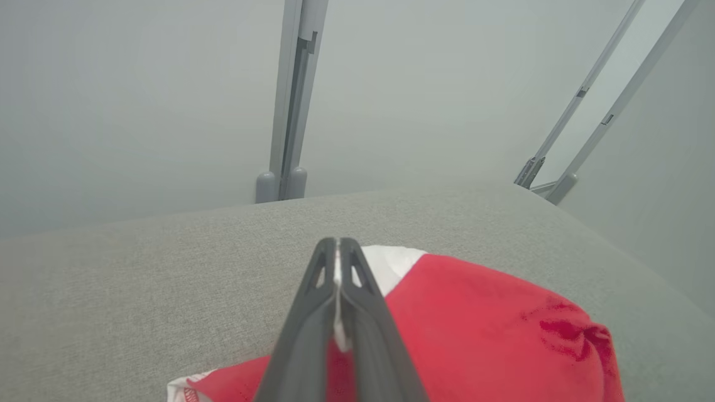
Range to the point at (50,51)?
35.7 cm
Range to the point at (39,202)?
43.0 cm
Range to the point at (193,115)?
49.4 cm
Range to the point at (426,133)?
83.5 cm
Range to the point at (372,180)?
83.7 cm
